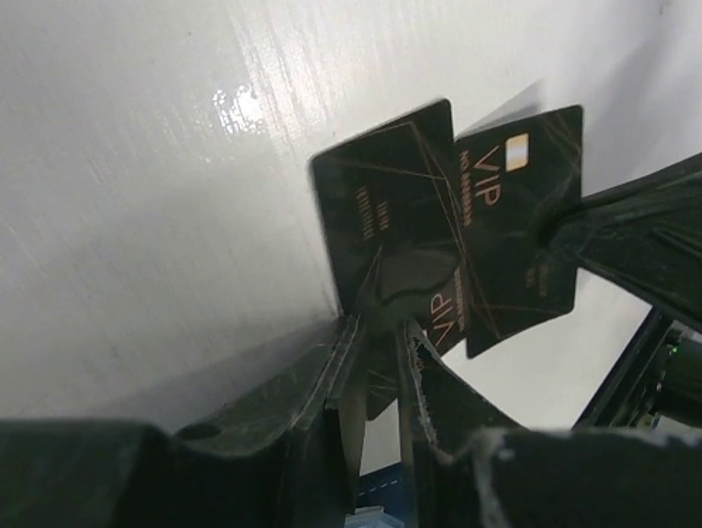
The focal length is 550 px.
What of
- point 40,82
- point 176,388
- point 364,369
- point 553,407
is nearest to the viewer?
point 40,82

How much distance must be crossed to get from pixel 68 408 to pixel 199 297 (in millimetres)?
31

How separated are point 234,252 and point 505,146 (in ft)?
0.325

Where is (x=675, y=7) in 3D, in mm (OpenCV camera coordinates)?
(166, -131, 267)

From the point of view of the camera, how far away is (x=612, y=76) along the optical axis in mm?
233

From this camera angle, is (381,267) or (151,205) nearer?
(151,205)

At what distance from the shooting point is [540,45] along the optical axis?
18.6 centimetres

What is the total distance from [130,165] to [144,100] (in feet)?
0.038

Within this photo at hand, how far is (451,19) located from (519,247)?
3.30 inches

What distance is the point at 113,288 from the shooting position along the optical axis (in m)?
0.105

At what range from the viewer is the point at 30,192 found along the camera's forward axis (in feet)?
0.300

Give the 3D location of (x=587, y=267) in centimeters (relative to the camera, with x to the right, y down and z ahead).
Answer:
(8.7, 0.1, 19.8)

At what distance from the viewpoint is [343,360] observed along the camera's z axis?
0.112m

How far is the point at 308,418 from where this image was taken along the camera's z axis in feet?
0.262

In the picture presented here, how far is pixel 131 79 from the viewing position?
3.85 inches

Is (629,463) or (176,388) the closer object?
(629,463)

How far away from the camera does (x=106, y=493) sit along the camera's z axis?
33 mm

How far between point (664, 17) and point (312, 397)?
275mm

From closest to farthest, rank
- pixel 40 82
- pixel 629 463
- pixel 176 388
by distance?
pixel 629 463 < pixel 40 82 < pixel 176 388

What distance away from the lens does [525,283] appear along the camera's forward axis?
205mm

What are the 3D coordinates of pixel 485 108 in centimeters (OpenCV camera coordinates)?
(4.3, -4.9, 17.2)

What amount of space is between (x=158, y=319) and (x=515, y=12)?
0.141 metres

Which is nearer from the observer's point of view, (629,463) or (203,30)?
(629,463)
